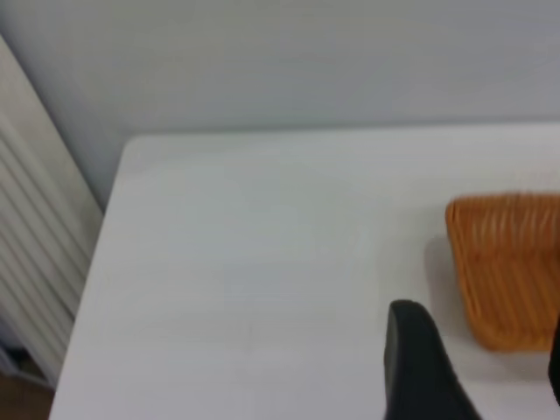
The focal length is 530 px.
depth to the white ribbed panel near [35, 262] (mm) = 923
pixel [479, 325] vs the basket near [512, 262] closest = pixel [479, 325]
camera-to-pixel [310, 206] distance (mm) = 758
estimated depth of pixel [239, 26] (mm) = 720
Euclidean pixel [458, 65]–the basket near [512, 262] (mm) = 292
